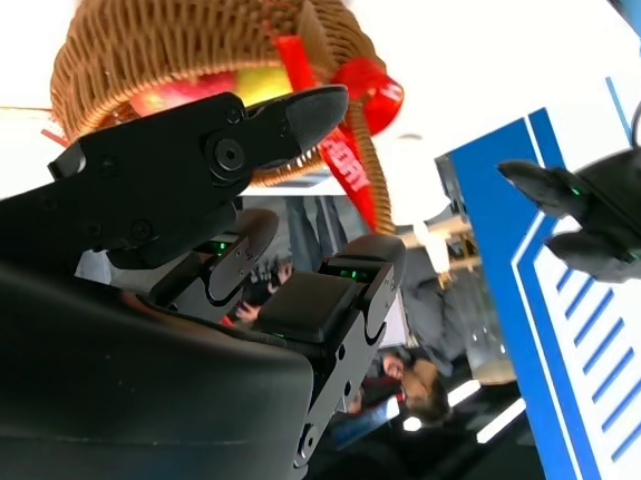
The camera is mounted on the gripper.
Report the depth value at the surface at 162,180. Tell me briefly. Looks like 78 millimeters.
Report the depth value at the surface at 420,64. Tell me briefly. Looks like 444 millimeters.
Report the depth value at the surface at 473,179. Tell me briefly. Looks like 1184 millimeters.
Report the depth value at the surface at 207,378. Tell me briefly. Looks like 63 millimeters.
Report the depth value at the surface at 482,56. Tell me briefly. Looks like 463 millimeters.
